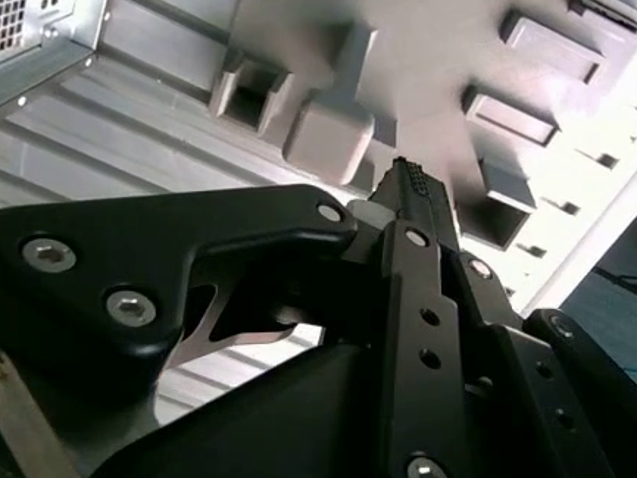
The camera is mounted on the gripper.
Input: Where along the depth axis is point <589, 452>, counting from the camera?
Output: Around 7.8 cm
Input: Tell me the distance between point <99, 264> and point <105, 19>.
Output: Around 31.2 cm
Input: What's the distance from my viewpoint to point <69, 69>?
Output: Around 33.2 cm
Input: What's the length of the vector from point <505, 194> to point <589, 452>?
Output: Around 27.0 cm
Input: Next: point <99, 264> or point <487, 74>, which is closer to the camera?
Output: Point <99, 264>
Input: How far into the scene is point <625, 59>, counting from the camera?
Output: Around 31.9 cm
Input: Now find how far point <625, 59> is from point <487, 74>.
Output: Around 8.0 cm
